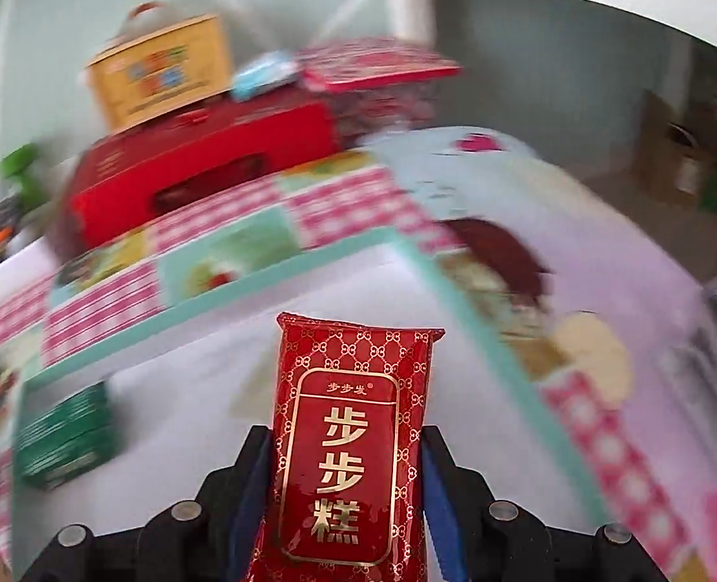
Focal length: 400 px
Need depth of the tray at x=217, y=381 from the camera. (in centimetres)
22.7 centimetres
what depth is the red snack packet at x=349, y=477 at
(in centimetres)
10.0 centimetres
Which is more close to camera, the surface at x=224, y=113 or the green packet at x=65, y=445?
the green packet at x=65, y=445
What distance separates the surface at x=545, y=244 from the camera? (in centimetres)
27.6 centimetres
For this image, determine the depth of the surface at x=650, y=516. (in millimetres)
135 millimetres
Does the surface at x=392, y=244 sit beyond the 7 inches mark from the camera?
yes
